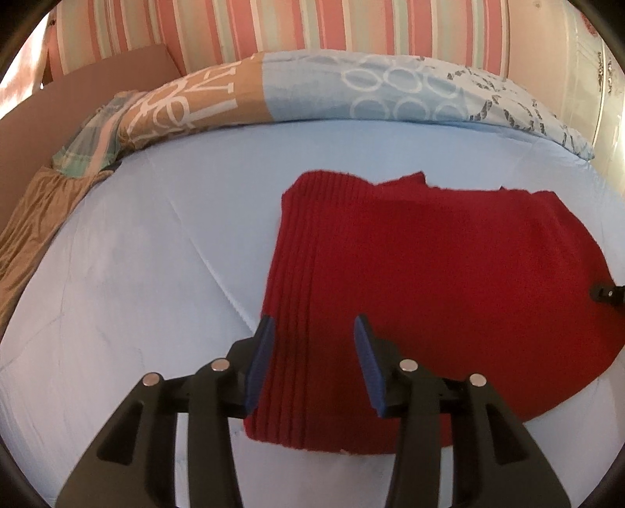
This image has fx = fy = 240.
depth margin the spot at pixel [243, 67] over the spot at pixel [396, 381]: 40 centimetres
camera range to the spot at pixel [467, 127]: 45 centimetres
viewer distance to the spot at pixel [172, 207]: 32 centimetres
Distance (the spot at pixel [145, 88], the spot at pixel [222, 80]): 93 centimetres
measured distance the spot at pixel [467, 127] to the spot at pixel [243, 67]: 60 centimetres
